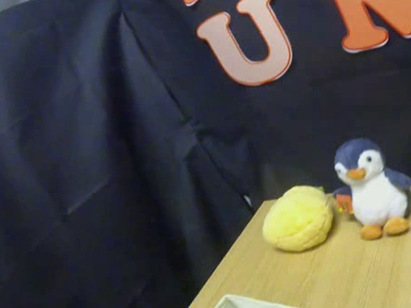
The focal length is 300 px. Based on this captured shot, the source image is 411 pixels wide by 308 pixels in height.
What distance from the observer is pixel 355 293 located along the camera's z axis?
406 mm

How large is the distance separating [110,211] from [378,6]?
3.349ft

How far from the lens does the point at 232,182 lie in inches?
46.20

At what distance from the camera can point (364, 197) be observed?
20.50 inches

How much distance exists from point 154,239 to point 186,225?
0.152 meters

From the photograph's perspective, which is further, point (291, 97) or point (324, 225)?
point (291, 97)

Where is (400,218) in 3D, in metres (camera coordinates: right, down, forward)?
(0.367, 0.138, 0.471)

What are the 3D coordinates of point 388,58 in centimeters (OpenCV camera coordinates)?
(39.9, -28.0, 58.1)

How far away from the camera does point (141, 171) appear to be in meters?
1.106

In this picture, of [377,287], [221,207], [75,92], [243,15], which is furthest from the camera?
[221,207]

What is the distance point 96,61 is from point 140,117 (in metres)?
0.320

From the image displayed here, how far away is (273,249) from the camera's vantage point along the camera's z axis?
66.1cm

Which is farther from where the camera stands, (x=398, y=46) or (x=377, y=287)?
(x=398, y=46)

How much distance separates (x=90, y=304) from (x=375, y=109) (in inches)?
43.29

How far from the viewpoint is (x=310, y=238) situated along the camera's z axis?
0.574m

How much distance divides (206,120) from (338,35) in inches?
23.74

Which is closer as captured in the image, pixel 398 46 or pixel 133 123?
pixel 398 46

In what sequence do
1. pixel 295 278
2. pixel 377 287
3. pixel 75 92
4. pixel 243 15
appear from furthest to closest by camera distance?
pixel 75 92 > pixel 243 15 > pixel 295 278 > pixel 377 287

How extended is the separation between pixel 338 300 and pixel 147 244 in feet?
2.471

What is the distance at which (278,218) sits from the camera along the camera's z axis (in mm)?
609

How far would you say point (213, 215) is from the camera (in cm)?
118.0

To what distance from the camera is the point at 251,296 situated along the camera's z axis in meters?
0.553

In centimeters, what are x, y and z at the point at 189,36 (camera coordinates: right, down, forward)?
(-8.3, -45.6, 96.8)
